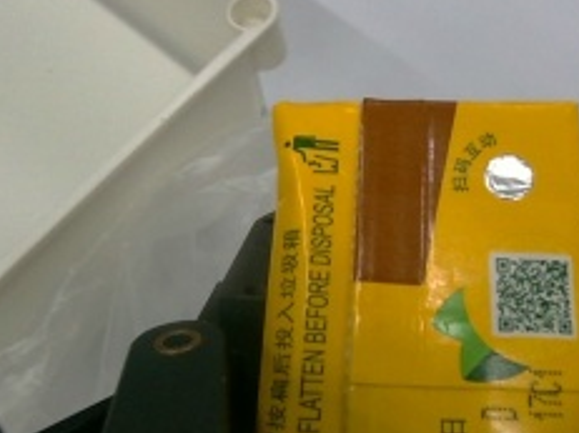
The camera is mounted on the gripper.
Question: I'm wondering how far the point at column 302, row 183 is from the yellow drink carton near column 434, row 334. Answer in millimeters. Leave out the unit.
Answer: 28

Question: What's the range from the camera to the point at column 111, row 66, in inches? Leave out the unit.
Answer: 12.2

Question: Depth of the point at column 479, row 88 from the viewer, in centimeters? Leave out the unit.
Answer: 26.8

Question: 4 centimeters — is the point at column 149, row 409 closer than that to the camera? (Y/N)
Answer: N

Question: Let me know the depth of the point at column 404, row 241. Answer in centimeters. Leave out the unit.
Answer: 7.3

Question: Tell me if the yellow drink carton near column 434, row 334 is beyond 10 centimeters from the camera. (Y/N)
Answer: N

